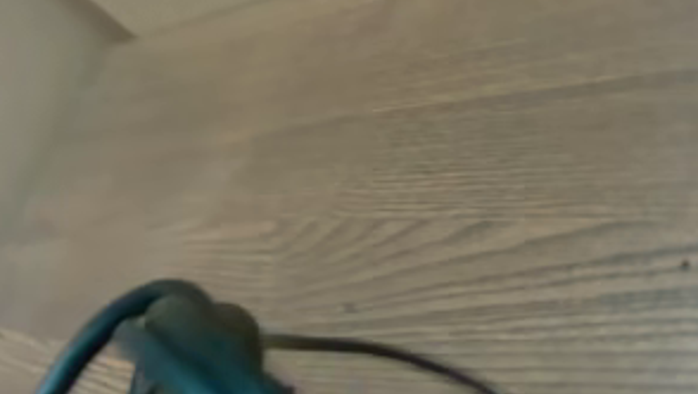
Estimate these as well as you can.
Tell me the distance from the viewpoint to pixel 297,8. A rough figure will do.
It's roughly 0.73 meters from the lens.

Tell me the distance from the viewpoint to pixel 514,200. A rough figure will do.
It's roughly 0.44 meters from the lens.

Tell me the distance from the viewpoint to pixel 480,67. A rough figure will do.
It's roughly 0.52 meters from the lens.

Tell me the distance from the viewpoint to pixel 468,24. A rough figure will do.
It's roughly 0.55 meters from the lens.

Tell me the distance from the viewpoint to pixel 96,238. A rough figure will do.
It's roughly 0.75 meters from the lens.

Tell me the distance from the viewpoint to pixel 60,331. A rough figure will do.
It's roughly 0.70 meters from the lens.

